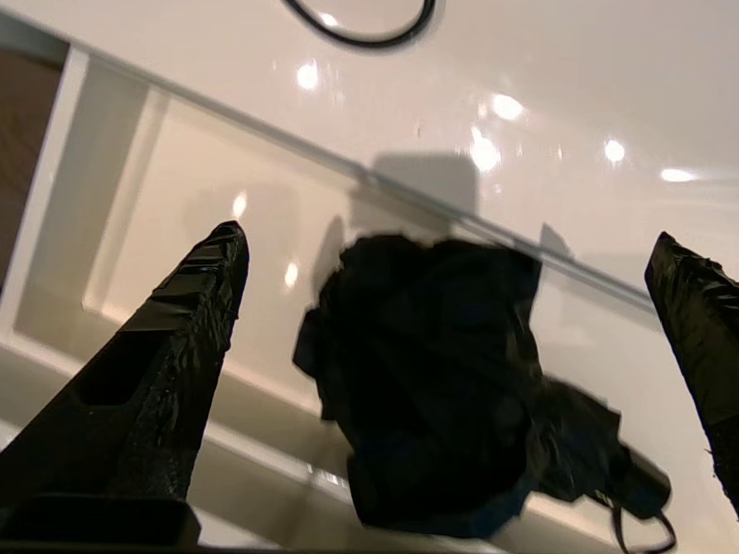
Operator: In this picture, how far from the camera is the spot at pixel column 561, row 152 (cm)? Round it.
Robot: About 22cm.
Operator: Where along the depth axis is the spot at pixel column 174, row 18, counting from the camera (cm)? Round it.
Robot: About 23cm.
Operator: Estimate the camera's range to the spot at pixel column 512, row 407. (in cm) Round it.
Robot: About 27cm.
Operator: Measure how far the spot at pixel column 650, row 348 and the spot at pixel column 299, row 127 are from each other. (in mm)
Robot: About 275mm.
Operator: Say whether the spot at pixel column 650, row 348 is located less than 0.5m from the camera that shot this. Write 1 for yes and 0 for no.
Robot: 1
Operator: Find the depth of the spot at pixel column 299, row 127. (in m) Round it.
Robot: About 0.23m.
